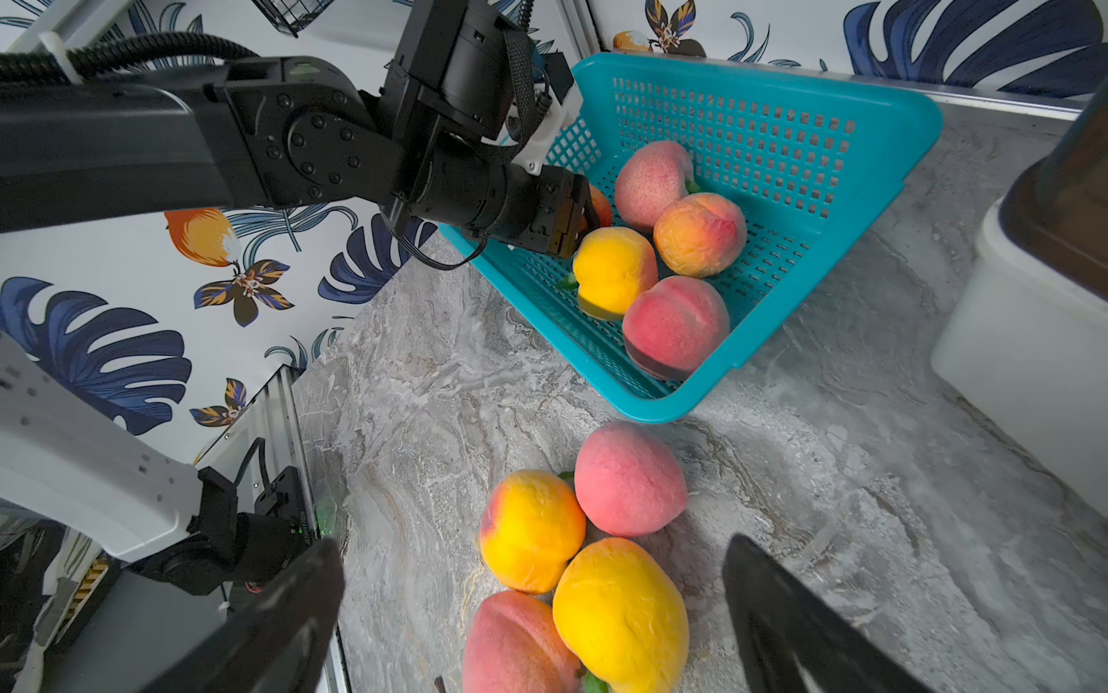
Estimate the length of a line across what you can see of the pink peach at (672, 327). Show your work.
Physical span ≈ 7.7 cm
Edge pixels: (637, 364), (711, 287)
Span in the image = √((711 - 637)² + (364 - 287)²) = 107 px
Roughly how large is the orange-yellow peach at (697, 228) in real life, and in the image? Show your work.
Physical span ≈ 6.6 cm
Edge pixels: (683, 199), (719, 272)
Span in the image = √((719 - 683)² + (272 - 199)²) = 81 px
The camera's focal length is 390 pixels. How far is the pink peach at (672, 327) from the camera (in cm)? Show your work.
Distance = focal length · physical span / span in the image = 390 · 7.7 / 107 = 28.1 cm
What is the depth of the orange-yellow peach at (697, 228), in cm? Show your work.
Distance = focal length · physical span / span in the image = 390 · 6.6 / 81 = 31.8 cm
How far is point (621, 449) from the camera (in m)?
0.264
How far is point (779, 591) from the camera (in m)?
0.076
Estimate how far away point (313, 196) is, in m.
0.230
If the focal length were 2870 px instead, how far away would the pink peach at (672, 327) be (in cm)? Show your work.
Distance = focal length · physical span / span in the image = 2870 · 7.7 / 107 = 206.5 cm
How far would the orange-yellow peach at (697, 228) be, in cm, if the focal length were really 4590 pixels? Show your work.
Distance = focal length · physical span / span in the image = 4590 · 6.6 / 81 = 374.0 cm
